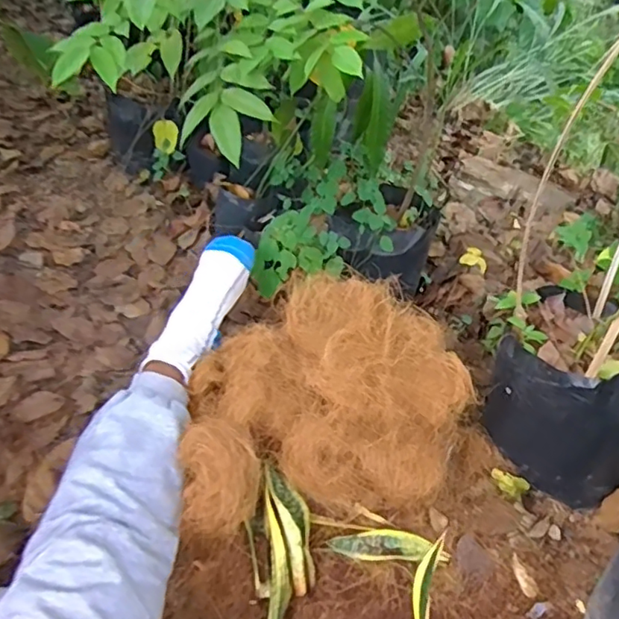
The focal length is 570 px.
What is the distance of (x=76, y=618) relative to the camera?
0.52 meters

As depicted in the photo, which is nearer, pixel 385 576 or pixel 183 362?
pixel 385 576

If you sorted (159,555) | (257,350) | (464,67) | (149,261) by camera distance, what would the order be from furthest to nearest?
(464,67) > (149,261) > (257,350) > (159,555)

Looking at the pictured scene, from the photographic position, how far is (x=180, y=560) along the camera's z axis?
700mm

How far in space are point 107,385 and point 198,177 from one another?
646 mm

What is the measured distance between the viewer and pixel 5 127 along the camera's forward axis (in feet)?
5.23

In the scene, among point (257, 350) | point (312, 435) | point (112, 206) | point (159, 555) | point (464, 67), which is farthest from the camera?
point (464, 67)

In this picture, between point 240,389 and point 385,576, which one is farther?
point 240,389

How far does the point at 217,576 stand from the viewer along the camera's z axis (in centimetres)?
69.9

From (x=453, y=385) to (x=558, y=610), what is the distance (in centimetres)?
29.9

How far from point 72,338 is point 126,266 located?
0.705 feet

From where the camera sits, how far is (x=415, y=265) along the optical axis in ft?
3.46

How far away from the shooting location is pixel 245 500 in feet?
2.31

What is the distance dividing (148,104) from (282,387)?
0.86 m

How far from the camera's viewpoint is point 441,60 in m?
1.91

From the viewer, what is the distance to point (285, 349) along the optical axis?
0.81 meters

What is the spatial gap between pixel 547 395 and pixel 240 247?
504 millimetres

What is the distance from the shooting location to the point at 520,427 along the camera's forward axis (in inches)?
30.03

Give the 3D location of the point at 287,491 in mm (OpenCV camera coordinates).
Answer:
(-29, 240, 746)

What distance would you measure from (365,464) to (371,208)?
0.43m

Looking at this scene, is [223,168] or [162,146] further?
[223,168]

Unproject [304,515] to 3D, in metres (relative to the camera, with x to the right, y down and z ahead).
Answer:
(-0.006, 0.263, 0.722)

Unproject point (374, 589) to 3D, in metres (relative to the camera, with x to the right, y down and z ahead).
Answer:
(0.077, 0.334, 0.672)
